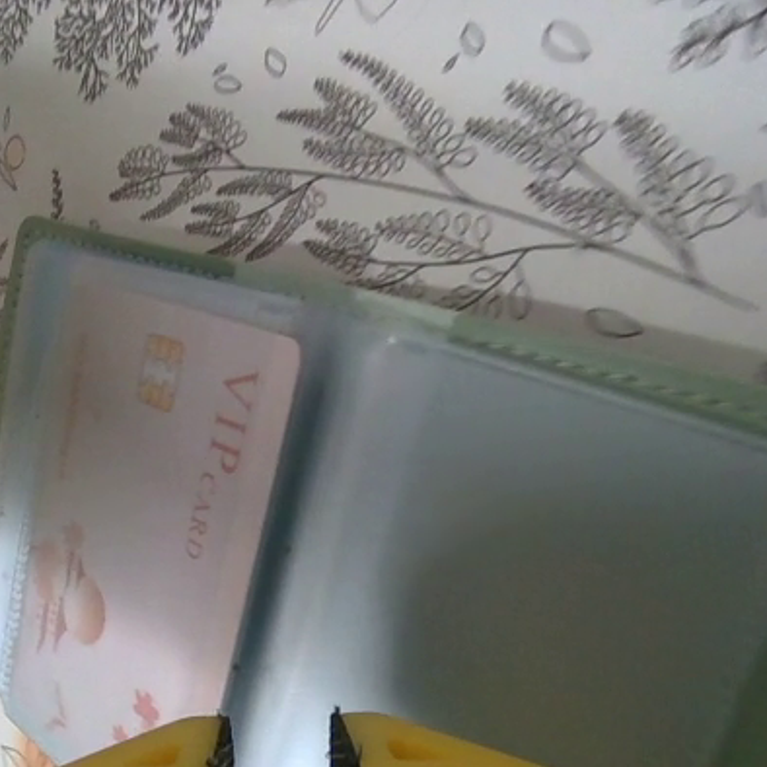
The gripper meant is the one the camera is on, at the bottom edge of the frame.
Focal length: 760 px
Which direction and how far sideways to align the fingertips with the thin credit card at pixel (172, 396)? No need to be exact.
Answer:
18 mm left
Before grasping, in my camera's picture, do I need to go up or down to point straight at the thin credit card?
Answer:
up
